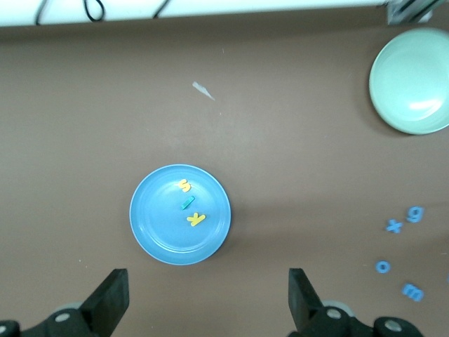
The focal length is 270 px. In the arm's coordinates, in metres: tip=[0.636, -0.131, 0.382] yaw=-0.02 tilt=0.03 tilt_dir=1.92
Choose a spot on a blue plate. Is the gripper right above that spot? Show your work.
Blue plate: pixel (163, 231)
Going straight down, the gripper lands at: (224, 193)
Error right in the picture ≈ -0.124 m
Error up in the picture ≈ -0.077 m
Picture right, in the arm's axes = (cos(yaw), sin(yaw)) = (cos(-0.02), sin(-0.02)) = (1.000, -0.020)
Picture up, in the arm's axes = (-sin(yaw), cos(yaw)) = (0.020, 1.000)
Move = error right * picture right + error up * picture up = -0.124 * (1.000, -0.020) + (-0.077) * (0.020, 1.000) = (-0.126, -0.075) m
Goal = tip + move = (0.636, -0.131) + (-0.126, -0.075) = (0.510, -0.206) m
Distance to move = sqrt((-0.126)^2 + (-0.075)^2) = 0.147 m
Lined up (within 0.02 m)? 0.147 >= 0.02, so no
